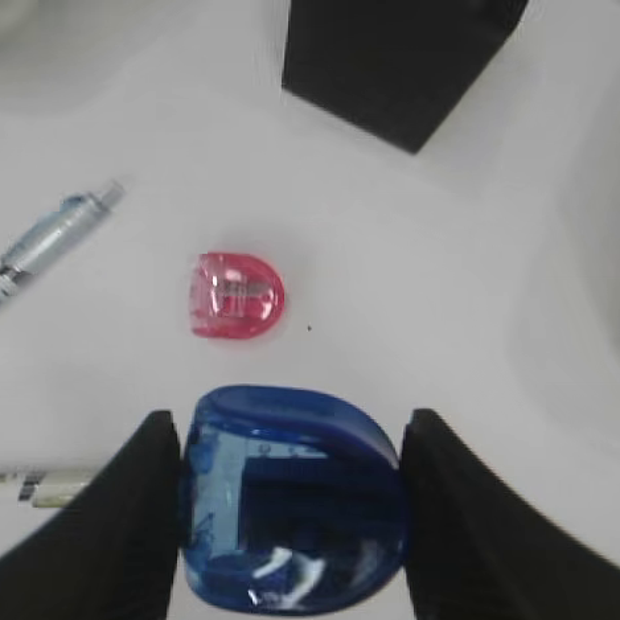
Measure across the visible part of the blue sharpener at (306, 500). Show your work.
Real span ≈ 3.5 cm
Edges: (181, 500), (405, 500)
Span in the image = 405 − 181 = 224 px
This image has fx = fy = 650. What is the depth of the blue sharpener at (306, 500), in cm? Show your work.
Depth = focal length × real span / span in the image = 650 × 3.5 / 224 = 10.2 cm
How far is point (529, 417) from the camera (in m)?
0.298
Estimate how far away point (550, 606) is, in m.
0.063
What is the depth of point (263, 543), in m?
0.101
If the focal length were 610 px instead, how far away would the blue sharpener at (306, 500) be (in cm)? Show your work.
Depth = focal length × real span / span in the image = 610 × 3.5 / 224 = 9.5 cm
